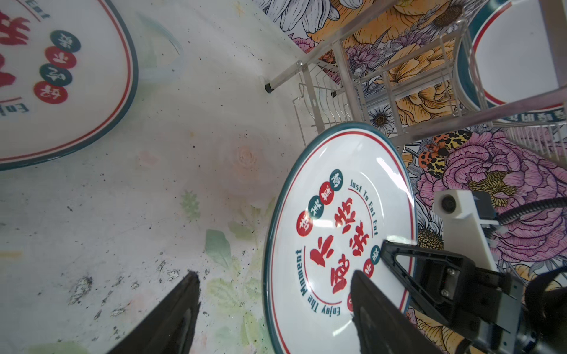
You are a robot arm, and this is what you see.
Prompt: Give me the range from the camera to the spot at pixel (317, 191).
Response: approx. 15.4cm

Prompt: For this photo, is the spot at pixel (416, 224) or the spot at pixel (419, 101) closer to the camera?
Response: the spot at pixel (416, 224)

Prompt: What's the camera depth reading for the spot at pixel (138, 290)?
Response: approx. 18.4cm

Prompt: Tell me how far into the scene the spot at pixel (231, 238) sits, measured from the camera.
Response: approx. 26.5cm

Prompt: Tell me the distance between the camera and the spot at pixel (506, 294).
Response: approx. 17.7cm

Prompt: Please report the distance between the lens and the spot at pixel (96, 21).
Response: approx. 19.4cm

